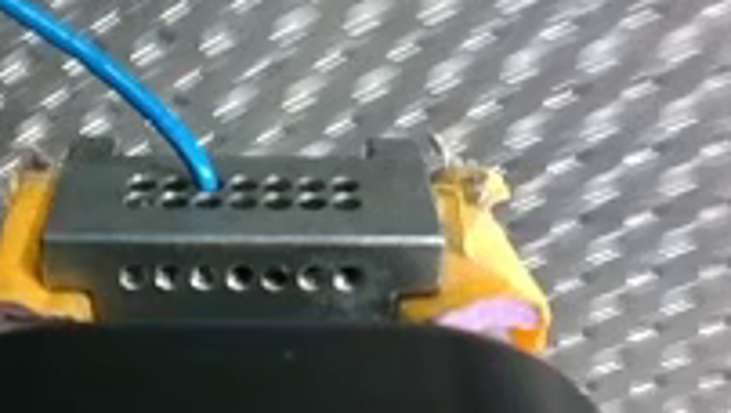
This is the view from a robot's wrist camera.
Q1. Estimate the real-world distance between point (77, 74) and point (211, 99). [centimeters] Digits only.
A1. 4

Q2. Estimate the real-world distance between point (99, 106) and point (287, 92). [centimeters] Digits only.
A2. 6

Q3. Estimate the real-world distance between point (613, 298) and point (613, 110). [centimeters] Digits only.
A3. 7

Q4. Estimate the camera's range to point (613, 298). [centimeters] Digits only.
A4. 35

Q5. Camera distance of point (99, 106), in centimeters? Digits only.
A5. 31

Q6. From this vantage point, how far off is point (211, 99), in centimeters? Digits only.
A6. 31

